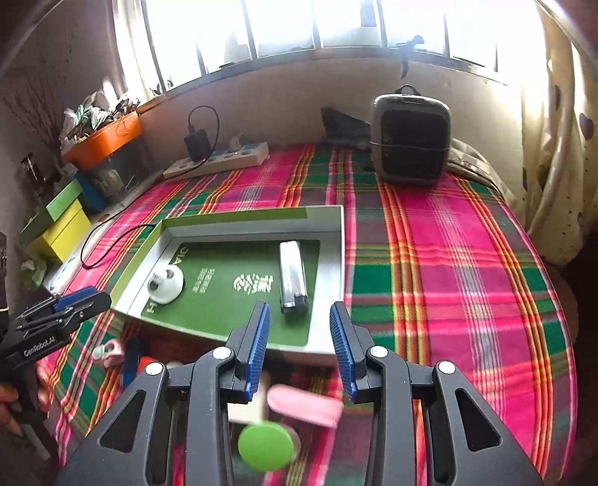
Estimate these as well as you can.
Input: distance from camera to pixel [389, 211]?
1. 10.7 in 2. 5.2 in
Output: 1
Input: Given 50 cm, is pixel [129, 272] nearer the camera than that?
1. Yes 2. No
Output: 1
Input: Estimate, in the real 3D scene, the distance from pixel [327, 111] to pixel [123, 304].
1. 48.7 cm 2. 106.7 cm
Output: 1
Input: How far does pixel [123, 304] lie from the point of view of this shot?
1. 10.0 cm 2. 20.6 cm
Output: 2
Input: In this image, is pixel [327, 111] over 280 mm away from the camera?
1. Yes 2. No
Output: 1
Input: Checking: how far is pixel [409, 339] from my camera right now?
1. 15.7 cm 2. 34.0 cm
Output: 1
